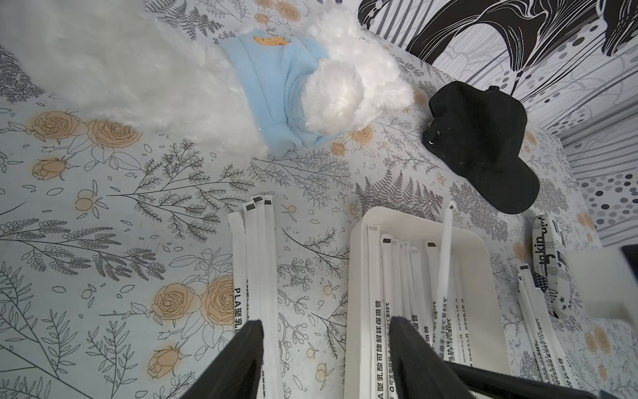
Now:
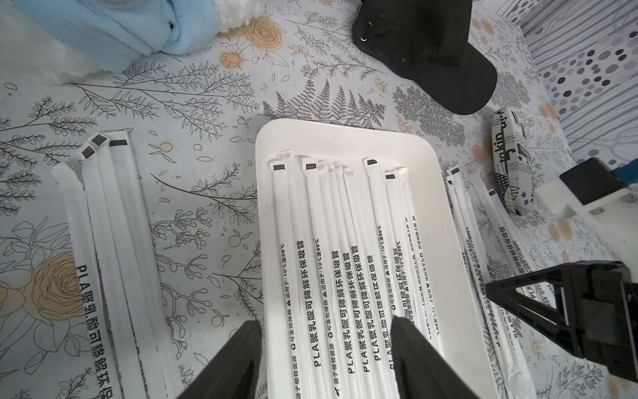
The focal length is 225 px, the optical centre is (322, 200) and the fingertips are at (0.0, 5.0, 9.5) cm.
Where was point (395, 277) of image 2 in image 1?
[446, 351]
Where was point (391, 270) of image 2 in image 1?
[442, 343]
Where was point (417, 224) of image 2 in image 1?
[465, 306]
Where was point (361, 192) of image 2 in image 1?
[422, 269]
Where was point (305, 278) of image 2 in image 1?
[379, 333]
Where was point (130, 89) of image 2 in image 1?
[276, 164]
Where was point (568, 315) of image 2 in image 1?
out of view
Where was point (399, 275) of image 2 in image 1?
[449, 350]
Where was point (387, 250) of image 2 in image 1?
[440, 324]
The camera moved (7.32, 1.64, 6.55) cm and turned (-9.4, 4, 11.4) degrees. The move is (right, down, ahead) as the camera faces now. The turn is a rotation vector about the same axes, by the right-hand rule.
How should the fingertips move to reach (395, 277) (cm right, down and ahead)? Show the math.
In image 1: (446, 351)
Lens distortion: small
With the camera's turn undone = (446, 351) rotated by (9.4, -4, -11.4) degrees = (438, 276)
Parallax in x = 438 − 395 = 43 px
Pixels from centre = 438 − 322 = 116 px
Depth = (focal length × move right − pixels from centre × move ahead) / parallax = (225 × 7.32 − 116 × 6.55) / 43 = (1647 − 759.8) / 43 = 887.2 / 43 = 20.6 cm
Right of the camera ≈ 6.7 cm
Down from the camera ≈ 6.6 cm
Offset = (right, down, depth) − fingertips = (6.7, 6.6, 20.6) − (0.0, 5.0, 9.5) = (6.7, 1.6, 11.1) cm
Would closing now pinch that exact spot? no
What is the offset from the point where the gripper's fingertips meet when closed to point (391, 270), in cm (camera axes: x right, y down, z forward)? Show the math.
In image 1: (442, 343)
Lens distortion: small
With the camera's turn undone = (442, 343) rotated by (9.4, -4, -11.4) degrees = (434, 271)
Parallax in x = 434 − 391 = 43 px
Pixels from centre = 434 − 322 = 112 px
Depth = (focal length × move right − pixels from centre × move ahead) / parallax = (225 × 7.32 − 112 × 6.55) / 43 = (1647 − 733.6) / 43 = 913.4 / 43 = 21.2 cm
Right of the camera ≈ 6.5 cm
Down from the camera ≈ 6.1 cm
Offset = (right, down, depth) − fingertips = (6.5, 6.1, 21.2) − (0.0, 5.0, 9.5) = (6.5, 1.1, 11.7) cm
Would closing now pinch that exact spot? no
